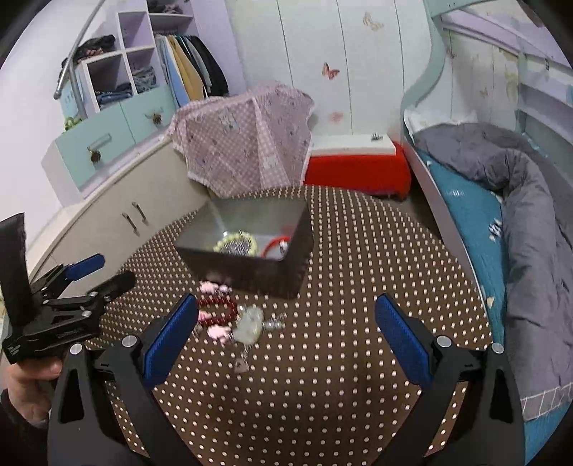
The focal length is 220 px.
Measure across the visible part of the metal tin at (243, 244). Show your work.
Physical span ≈ 11.7 cm
Opposite edges: (235, 289), (253, 195)
Span in pixels = √((253 − 235)² + (289 − 195)²) = 96 px
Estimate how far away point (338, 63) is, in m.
1.14
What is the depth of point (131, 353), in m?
0.06
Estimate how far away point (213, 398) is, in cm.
16.0
